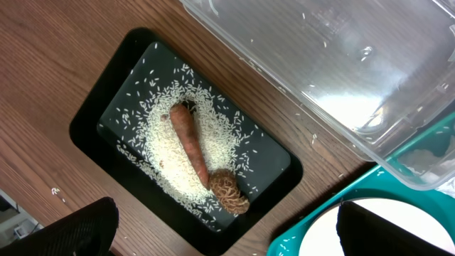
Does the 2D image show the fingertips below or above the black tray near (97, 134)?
below
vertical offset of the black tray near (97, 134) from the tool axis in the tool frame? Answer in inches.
3.4 down
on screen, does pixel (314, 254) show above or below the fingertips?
below
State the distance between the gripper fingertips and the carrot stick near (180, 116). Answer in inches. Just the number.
8.5
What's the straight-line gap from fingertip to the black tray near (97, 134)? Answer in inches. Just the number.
12.6
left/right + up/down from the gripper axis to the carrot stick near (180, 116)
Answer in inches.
2.4 left and 1.7 down
